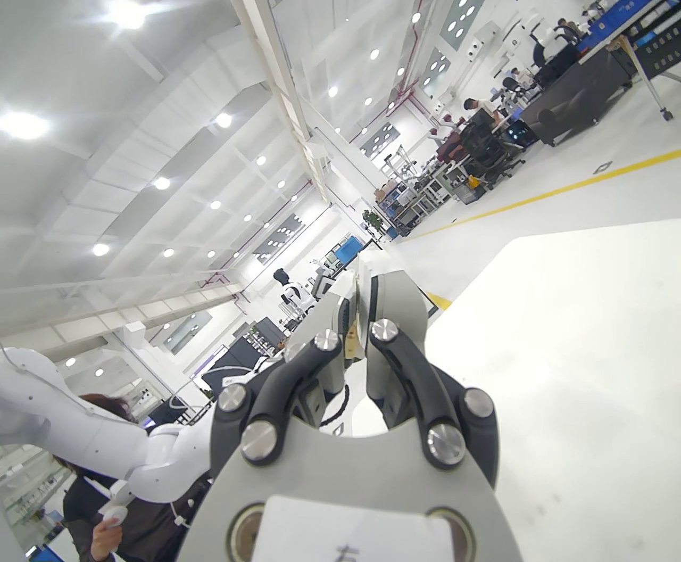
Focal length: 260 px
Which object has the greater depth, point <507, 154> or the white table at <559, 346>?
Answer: point <507, 154>
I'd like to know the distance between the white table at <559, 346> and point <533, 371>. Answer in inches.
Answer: approx. 1.8 inches
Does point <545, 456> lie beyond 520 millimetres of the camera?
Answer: no
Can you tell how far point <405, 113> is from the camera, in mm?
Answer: approx. 6490 millimetres
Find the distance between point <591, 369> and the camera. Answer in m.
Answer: approx. 0.253 metres
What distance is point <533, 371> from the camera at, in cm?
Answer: approx. 31.0 centimetres
